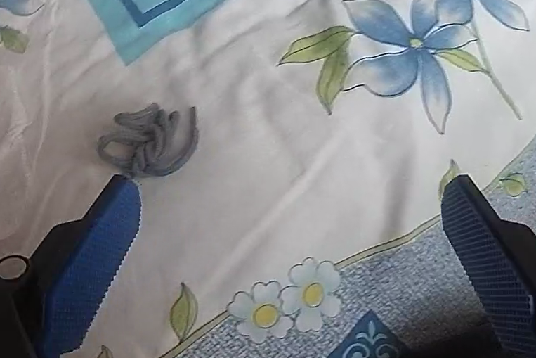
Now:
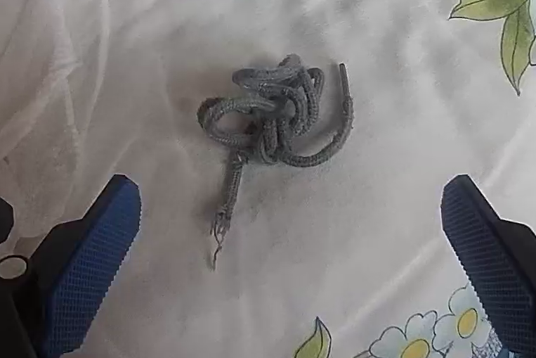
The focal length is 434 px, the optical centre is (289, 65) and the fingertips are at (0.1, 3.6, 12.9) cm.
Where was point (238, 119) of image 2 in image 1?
[123, 148]
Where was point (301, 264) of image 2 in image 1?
[167, 245]
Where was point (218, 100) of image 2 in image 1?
[108, 136]
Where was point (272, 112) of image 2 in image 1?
[143, 142]
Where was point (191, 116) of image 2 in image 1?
[95, 149]
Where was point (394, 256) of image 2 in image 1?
[231, 238]
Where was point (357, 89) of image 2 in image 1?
[204, 123]
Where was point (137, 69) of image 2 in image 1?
[67, 124]
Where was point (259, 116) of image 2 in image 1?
[135, 145]
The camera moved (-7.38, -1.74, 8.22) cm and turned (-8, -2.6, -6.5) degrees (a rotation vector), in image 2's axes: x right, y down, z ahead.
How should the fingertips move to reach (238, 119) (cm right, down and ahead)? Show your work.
In image 1: (123, 148)
Lens distortion: too large to triangulate
Depth ≈ 17.6 cm
Right of the camera = (x - centre x) × depth / focal length = (238 - 289) × 17.6 / 434 = -2.1 cm
Down from the camera = (y - centre y) × depth / focal length = (119 - 65) × 17.6 / 434 = 2.2 cm
Offset = (right, down, depth) - fingertips = (-2.1, 2.2, 17.6) - (0.1, 3.6, 12.9) = (-2.2, -1.4, 4.7) cm
Between the fingers? no
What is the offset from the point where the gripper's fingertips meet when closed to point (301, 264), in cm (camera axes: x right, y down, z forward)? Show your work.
In image 1: (167, 245)
Lens distortion: too large to triangulate
Depth ≈ 16.1 cm
Right of the camera ≈ 0.4 cm
Down from the camera ≈ 8.0 cm
Offset = (right, down, depth) - fingertips = (0.4, 8.0, 16.1) - (0.1, 3.6, 12.9) = (0.3, 4.4, 3.2) cm
Between the fingers? no
